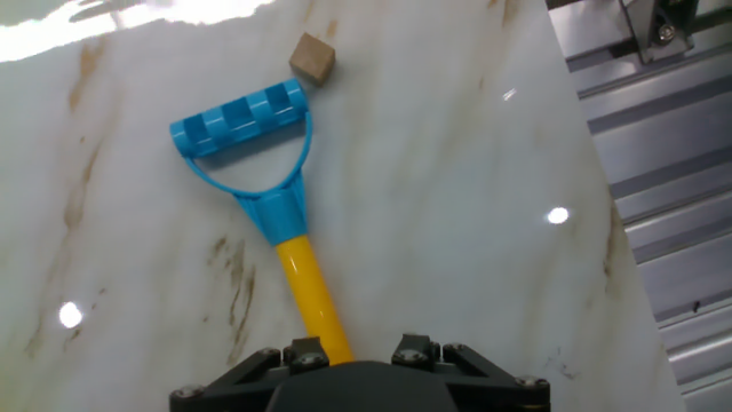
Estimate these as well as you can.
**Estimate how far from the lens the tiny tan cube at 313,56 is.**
11.3 inches.

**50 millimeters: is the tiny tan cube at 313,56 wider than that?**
No.

